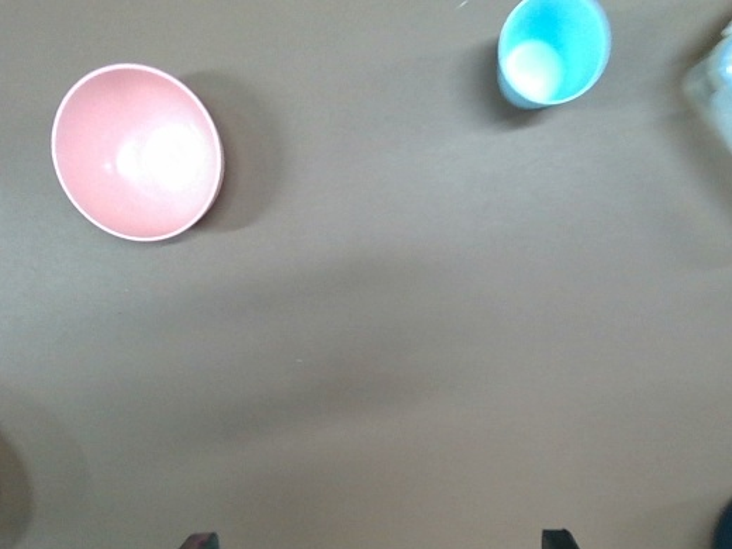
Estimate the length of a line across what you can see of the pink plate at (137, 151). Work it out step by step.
Real size ≈ 13.9 cm
Edges: (137, 65), (137, 240)
Size in pixels = 240 − 65 = 175 px
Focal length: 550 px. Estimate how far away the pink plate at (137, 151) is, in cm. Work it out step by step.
Distance = focal length × real size ÷ size in pixels = 550 × 13.9 ÷ 175 = 43.7 cm
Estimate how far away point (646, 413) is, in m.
0.533
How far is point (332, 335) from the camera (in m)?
0.518
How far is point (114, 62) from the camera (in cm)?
46.4
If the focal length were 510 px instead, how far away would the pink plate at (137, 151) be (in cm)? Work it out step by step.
Distance = focal length × real size ÷ size in pixels = 510 × 13.9 ÷ 175 = 40.5 cm
